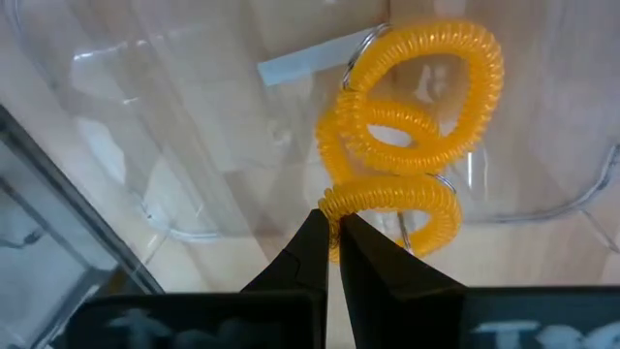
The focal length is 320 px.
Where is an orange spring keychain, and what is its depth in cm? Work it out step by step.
Location: (408, 189)
Endpoints: (321, 117), (457, 159)
Size in pixels = sqrt((457 - 321)^2 + (159 - 117)^2) = 142 px
Physical size: about 5.0 cm
Distance from the camera = focal length * physical size / size in pixels = 320 * 5.0 / 142 = 11.3 cm
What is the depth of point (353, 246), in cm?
8.1
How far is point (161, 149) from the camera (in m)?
0.15
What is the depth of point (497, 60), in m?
0.09
